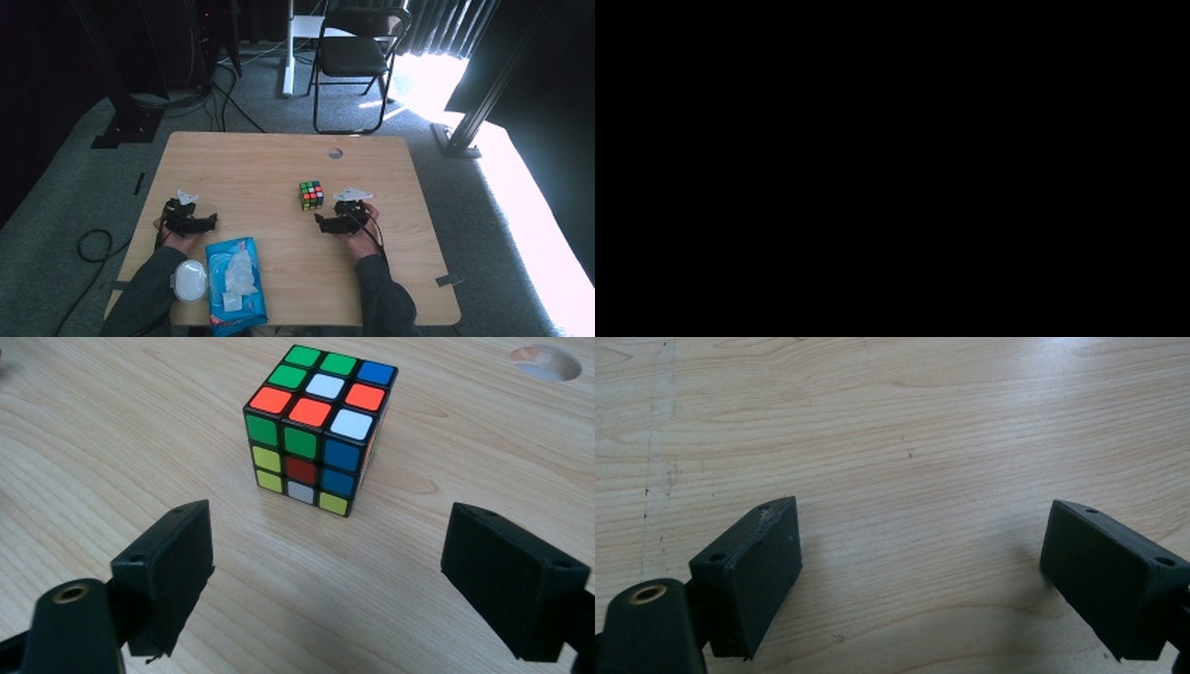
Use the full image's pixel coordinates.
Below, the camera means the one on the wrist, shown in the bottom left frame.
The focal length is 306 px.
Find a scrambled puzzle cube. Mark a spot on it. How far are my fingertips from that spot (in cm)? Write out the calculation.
Where the fingertips would meet: at (320, 523), depth ≈ 11.2 cm
Scrambled puzzle cube: at (318, 429), depth ≈ 12.3 cm
Ahead = object depth - fingertip depth = 12.3 - 11.2 = 1.1 cm
Right of the fingertips ≈ 0.0 cm
Down from the fingertips ≈ -3.7 cm
Total distance = √(ahead² + right² + down²) = √(1.1² + 0.0² + (-3.7)²) = 3.9 cm
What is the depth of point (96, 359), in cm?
24.9
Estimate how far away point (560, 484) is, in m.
0.174
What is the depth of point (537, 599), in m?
0.065
